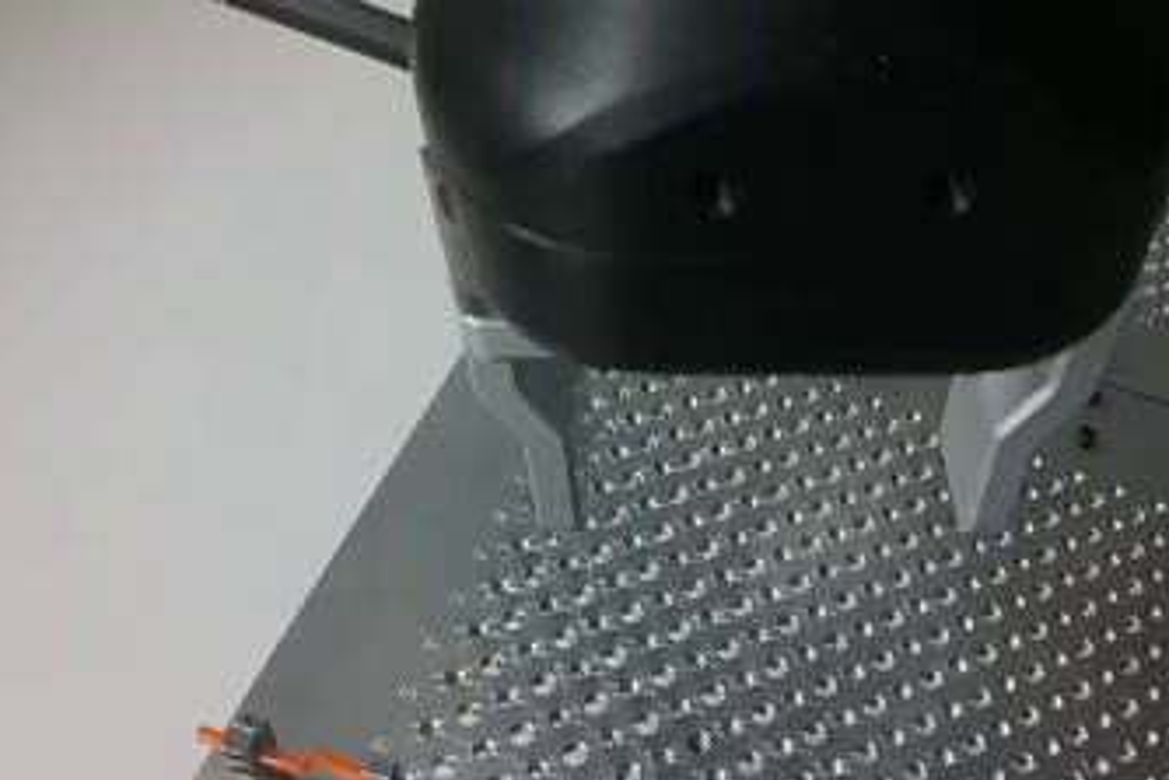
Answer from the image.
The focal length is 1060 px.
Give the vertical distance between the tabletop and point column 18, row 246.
Its height is 0.000 m.
